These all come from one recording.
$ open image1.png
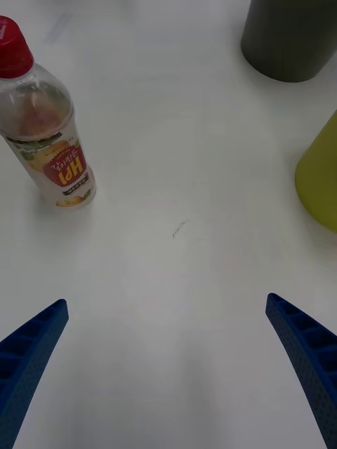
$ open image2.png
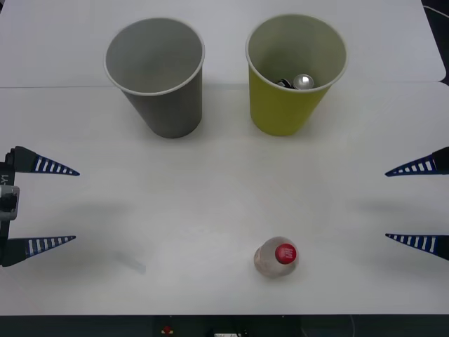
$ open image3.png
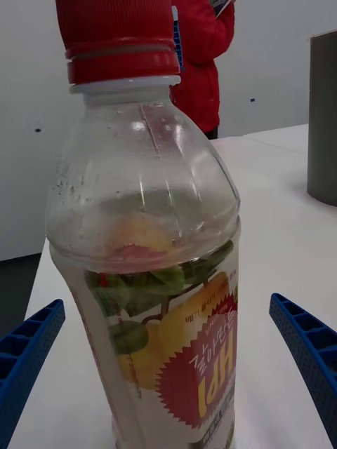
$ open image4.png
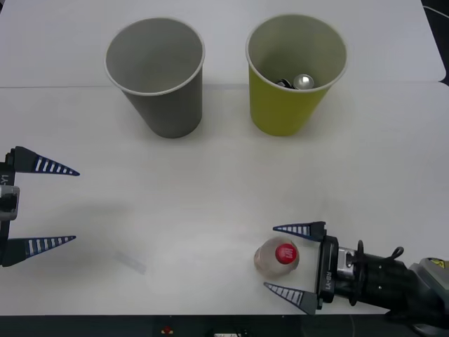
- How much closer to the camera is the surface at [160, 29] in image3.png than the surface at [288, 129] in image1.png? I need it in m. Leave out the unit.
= 0.368
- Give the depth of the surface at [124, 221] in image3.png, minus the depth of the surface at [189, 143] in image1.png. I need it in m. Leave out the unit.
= -0.338
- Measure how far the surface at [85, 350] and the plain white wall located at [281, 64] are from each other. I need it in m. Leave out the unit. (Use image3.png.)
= 2.024
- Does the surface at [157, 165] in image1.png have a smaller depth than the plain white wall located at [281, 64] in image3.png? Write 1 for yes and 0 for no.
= 1
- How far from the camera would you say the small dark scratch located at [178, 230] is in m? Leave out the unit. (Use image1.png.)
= 0.358
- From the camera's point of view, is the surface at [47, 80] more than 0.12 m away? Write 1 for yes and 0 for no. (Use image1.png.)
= 1
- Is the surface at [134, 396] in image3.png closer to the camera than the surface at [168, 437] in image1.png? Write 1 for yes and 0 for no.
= 1
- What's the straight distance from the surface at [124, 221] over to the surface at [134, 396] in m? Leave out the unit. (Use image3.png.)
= 0.067
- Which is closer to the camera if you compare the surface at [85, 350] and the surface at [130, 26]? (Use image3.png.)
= surface at [130, 26]
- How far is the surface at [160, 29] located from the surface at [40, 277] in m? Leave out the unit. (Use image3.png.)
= 0.293
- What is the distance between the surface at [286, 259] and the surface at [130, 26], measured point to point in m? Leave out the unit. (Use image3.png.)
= 0.294
